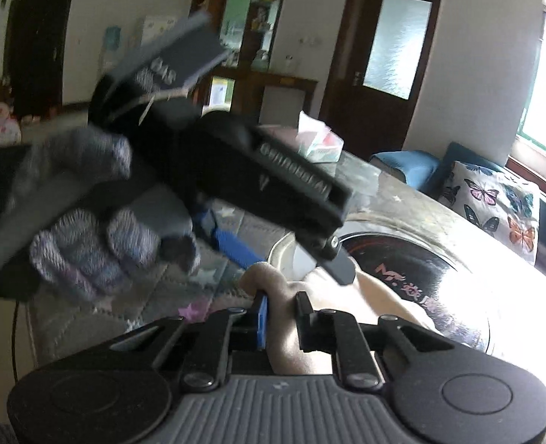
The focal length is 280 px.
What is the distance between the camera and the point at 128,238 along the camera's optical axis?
0.377ft

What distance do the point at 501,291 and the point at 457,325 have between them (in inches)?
6.26

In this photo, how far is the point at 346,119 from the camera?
2.41 m

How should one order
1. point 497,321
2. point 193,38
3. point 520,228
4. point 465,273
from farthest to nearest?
point 520,228, point 465,273, point 497,321, point 193,38

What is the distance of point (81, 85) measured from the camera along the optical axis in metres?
3.29

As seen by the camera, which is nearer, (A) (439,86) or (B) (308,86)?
(A) (439,86)

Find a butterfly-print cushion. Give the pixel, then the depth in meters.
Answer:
(496, 207), 1.125 meters

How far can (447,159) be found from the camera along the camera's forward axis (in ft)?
4.97

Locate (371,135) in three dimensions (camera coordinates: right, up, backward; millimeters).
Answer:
(852, 756, -2235)

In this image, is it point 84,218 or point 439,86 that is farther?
point 439,86

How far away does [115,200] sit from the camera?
114 mm

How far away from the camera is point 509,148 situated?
130.0 centimetres

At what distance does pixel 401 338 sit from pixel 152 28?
4564mm

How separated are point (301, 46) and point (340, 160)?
2.33 meters

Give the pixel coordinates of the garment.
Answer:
(269, 275)

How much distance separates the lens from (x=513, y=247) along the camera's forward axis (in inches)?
40.65

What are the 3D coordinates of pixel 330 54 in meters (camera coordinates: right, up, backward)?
(0.506, 1.518, -2.161)

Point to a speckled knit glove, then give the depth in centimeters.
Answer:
[92, 248], 10.7 centimeters

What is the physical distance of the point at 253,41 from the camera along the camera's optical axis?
2916 mm

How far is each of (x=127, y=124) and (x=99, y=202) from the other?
40 mm
